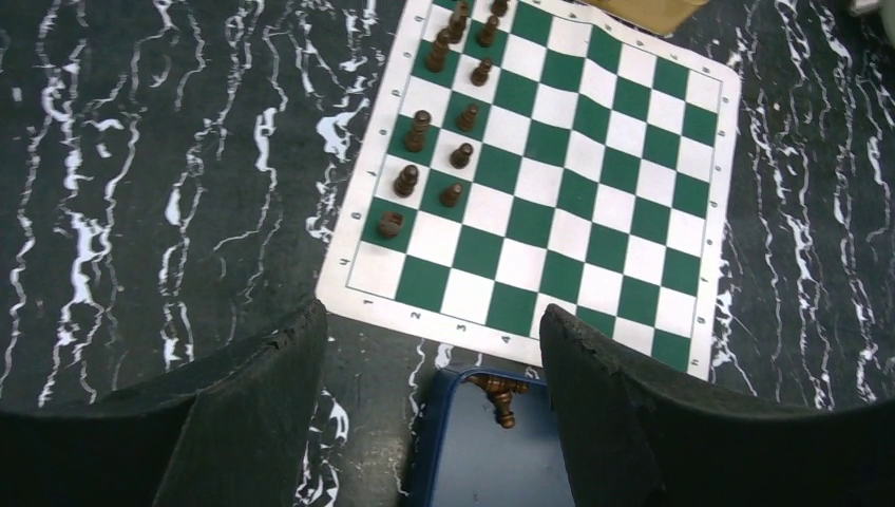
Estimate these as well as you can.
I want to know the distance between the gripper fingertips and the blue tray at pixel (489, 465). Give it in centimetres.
23.9 cm.
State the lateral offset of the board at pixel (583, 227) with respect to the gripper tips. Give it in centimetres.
12.5 cm right.
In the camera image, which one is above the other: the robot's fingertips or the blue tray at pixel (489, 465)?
The robot's fingertips.
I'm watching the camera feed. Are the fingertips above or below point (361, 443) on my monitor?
Above.
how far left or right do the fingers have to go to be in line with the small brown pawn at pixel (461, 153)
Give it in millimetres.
20 mm right.
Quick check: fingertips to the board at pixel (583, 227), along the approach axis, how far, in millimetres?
188 mm.
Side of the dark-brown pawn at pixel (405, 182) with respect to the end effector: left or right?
Left.
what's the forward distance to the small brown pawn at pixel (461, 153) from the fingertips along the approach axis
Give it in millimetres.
208 mm.
